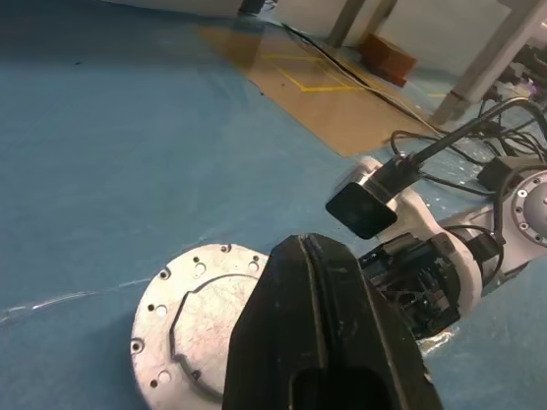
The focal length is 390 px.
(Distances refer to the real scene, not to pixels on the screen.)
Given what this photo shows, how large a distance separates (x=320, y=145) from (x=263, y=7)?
0.54 metres

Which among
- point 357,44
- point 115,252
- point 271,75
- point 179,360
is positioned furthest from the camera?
point 357,44

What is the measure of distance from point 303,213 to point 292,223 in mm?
24

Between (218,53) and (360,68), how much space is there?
432 millimetres

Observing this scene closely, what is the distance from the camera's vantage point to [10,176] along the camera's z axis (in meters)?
0.25

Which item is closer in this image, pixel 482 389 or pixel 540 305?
pixel 482 389

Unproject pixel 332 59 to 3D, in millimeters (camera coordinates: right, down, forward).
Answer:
(133, -331, 884)

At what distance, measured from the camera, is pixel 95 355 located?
0.19 meters

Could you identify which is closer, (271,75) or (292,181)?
(292,181)

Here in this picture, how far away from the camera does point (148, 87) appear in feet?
1.40

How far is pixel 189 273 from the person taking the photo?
0.19 meters

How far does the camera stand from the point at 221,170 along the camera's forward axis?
1.184 ft

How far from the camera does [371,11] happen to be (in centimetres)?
96.5

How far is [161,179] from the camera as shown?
314 millimetres

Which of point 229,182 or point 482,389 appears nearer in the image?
point 482,389

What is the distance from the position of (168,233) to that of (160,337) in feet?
0.36

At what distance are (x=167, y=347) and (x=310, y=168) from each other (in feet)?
0.99

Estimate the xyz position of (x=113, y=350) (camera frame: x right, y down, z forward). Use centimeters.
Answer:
(-8.2, 7.5, 19.2)

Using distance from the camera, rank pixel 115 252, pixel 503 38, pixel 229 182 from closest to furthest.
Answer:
1. pixel 115 252
2. pixel 229 182
3. pixel 503 38

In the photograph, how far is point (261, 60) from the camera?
0.67 meters

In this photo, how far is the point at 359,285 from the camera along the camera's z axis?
0.232ft

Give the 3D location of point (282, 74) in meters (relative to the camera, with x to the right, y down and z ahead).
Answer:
(0.016, -0.220, 0.654)
